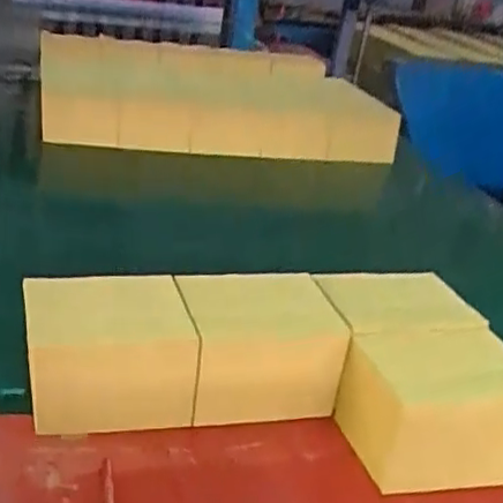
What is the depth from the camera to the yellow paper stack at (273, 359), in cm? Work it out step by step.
Edge pixels: (197, 332), (350, 332)
True size across the line of sight ≈ 16.6 cm
Apparent size = 350 − 197 = 153 px
Focal length ≈ 710 px
Depth = focal length × true size / apparent size = 710 × 16.6 / 153 = 77.0 cm
